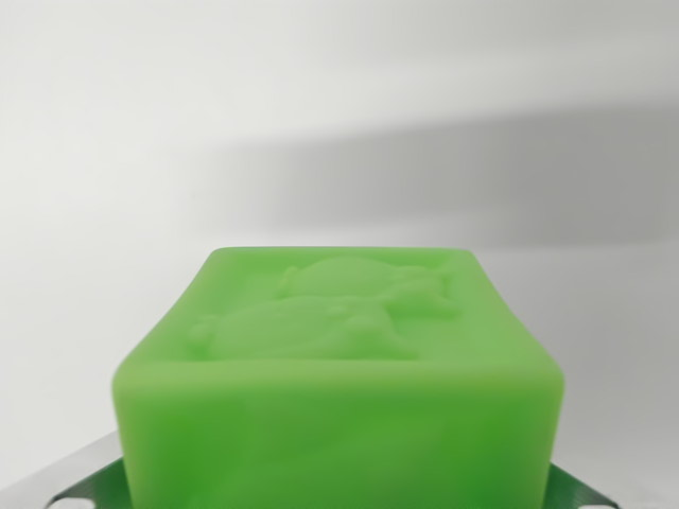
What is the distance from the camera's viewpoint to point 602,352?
27.0 centimetres

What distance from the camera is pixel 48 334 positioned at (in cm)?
27.1

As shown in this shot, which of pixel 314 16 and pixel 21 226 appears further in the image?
pixel 21 226

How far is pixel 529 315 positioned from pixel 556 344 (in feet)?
0.069

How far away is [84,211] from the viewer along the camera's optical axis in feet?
0.833

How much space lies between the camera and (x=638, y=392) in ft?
0.905

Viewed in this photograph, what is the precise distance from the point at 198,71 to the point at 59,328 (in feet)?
0.474

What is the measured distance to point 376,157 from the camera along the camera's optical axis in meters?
0.246

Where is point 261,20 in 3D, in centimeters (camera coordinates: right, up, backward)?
(-3.7, 10.1, -23.2)

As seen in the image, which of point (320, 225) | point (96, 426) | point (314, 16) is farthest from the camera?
point (96, 426)

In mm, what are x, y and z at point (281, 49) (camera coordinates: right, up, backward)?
(-29, 90, -235)

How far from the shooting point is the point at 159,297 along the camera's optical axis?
0.869 feet

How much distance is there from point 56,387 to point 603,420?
282 millimetres

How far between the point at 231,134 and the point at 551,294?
0.170m

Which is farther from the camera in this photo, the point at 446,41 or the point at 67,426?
the point at 67,426

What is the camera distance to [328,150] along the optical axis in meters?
0.245

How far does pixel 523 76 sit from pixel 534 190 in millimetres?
51

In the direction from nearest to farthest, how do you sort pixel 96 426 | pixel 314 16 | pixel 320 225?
pixel 314 16, pixel 320 225, pixel 96 426

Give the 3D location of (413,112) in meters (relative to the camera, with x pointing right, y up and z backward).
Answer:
(0.029, 0.064, -0.241)

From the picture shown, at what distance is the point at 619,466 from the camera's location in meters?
0.288

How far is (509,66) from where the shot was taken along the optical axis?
9.27 inches

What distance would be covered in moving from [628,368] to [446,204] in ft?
0.415

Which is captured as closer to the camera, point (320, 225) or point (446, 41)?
point (446, 41)
